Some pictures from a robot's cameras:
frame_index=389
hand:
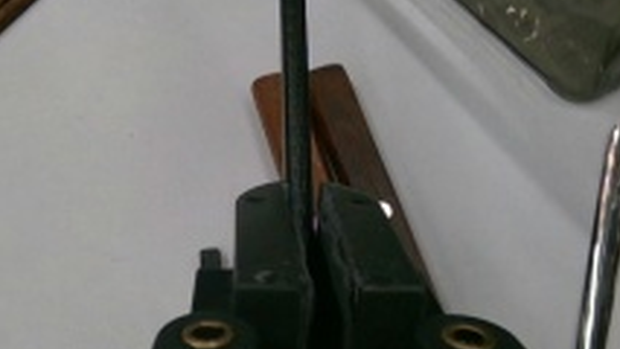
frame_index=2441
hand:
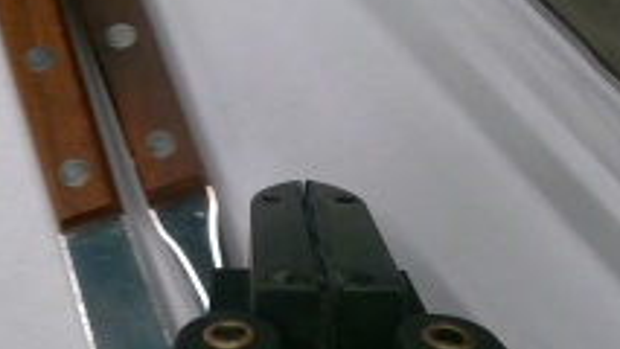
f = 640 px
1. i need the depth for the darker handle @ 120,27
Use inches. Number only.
5.1
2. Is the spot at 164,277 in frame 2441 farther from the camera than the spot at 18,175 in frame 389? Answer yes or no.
no
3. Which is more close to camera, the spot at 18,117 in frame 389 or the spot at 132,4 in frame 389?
spot at 18,117 in frame 389
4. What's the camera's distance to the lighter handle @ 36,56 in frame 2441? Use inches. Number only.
5.0
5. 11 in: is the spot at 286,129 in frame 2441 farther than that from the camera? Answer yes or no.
no
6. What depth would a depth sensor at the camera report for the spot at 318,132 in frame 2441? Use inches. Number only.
5.3
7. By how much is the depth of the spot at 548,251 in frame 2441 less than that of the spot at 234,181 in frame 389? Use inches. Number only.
2.9
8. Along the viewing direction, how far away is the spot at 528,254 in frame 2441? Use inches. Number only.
5.1
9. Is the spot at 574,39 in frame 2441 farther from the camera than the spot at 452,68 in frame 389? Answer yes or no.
no
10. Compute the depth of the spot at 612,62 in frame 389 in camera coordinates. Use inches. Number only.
8.2
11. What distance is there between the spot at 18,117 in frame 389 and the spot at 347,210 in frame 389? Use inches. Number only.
6.7
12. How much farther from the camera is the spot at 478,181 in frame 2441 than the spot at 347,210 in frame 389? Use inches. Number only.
1.7
